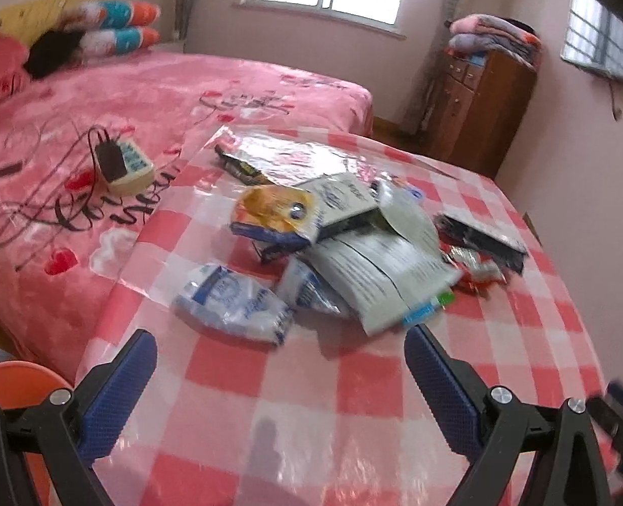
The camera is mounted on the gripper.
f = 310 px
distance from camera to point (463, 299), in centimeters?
31.4cm
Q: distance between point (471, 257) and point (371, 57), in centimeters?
248.2cm
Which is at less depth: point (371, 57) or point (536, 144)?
point (536, 144)
